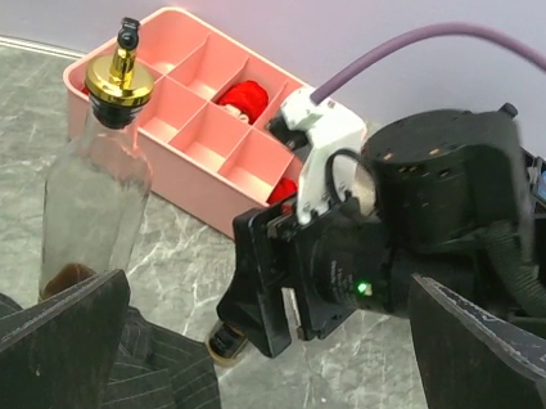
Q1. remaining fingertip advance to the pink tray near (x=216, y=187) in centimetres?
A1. 27 centimeters

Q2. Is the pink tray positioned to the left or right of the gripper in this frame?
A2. Left

